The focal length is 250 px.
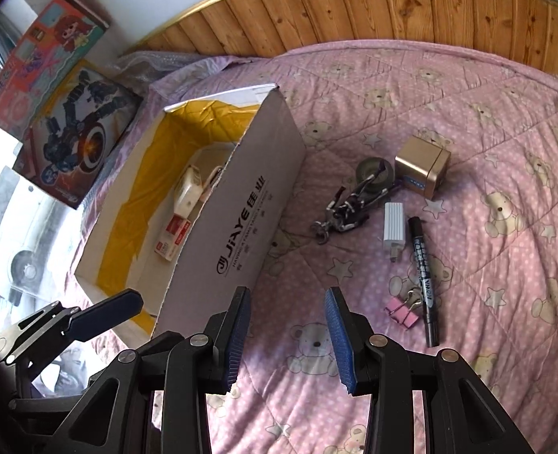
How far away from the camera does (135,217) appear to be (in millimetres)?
349

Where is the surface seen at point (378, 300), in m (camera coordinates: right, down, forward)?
(0.098, 0.073, 0.222)

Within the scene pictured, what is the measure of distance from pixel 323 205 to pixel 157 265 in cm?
27.3

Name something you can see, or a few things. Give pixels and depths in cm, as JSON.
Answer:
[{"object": "pink quilt", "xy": [488, 285], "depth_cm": 17.6}, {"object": "ribbed white charger plug", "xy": [393, 227], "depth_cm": 22.1}, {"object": "pink binder clip", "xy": [402, 311], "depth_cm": 19.8}, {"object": "cardboard box", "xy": [249, 221], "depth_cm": 24.6}, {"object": "dark tape roll", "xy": [364, 168], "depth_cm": 28.5}, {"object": "black marker", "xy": [422, 277], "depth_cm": 20.3}]

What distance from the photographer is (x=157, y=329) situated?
160 mm

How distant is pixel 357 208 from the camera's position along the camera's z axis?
262 mm

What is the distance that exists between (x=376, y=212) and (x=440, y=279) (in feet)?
0.344

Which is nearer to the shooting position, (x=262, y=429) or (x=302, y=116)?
(x=262, y=429)

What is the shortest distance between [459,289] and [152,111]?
32.72 inches

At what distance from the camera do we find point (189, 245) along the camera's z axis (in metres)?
0.183

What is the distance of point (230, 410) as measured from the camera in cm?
21.9

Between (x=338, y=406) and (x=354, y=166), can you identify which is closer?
(x=338, y=406)

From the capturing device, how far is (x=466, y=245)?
8.05 inches

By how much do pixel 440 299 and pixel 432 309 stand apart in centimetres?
1.8

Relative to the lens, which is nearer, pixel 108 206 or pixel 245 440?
pixel 245 440

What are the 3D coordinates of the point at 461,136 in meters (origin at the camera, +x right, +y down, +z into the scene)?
(0.249, -0.125, 0.252)

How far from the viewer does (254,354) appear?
9.59 inches

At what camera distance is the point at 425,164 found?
21.5 cm
